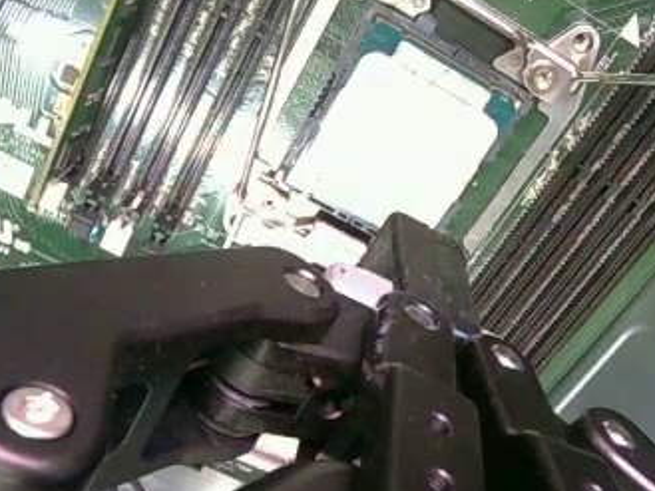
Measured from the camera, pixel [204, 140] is 229 mm away.
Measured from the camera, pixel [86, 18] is 218 mm away.
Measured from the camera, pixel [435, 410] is 94 mm away.
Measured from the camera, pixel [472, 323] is 139 mm away.
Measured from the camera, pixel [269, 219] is 237 mm away.
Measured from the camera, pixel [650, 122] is 219 mm away.
